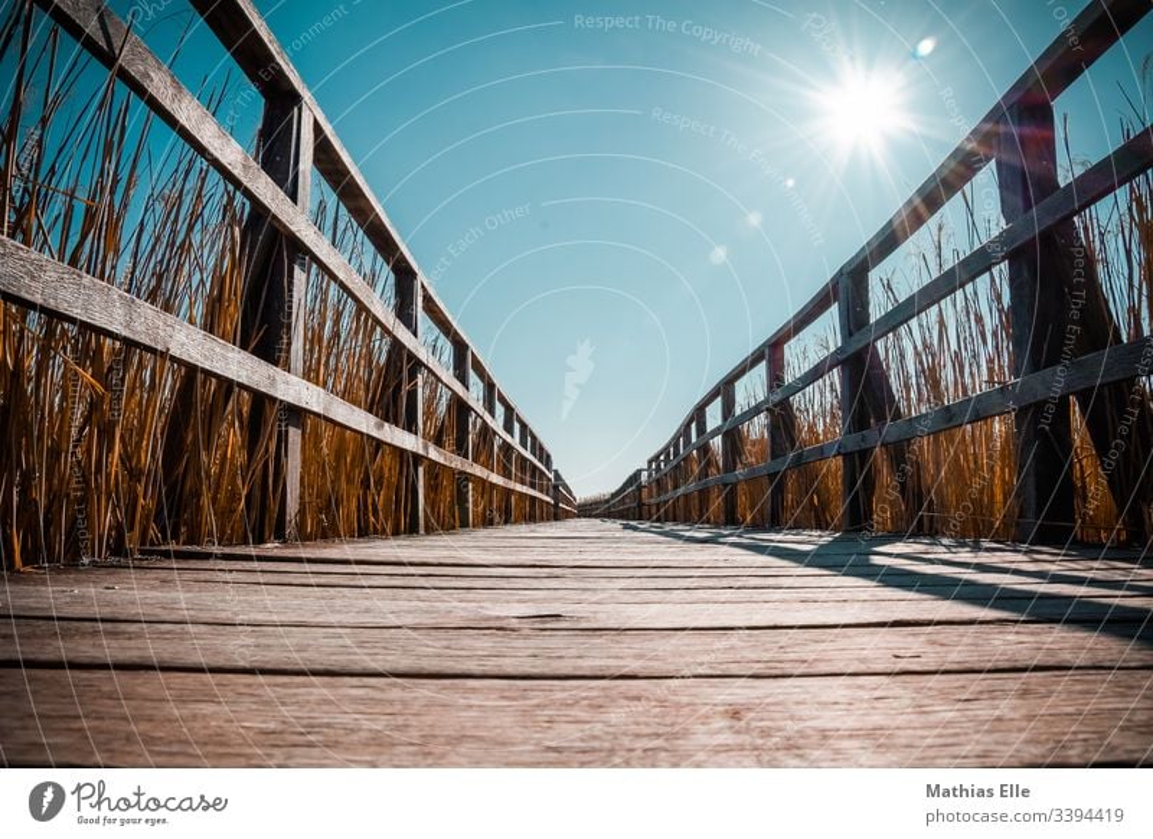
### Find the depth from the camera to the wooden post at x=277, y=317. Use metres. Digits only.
1.85

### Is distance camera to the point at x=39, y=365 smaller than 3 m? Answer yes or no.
Yes

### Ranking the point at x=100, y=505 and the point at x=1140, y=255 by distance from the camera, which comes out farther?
point at x=1140, y=255

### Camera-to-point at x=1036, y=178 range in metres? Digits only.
1.98

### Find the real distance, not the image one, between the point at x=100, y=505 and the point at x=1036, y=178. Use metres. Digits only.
2.16

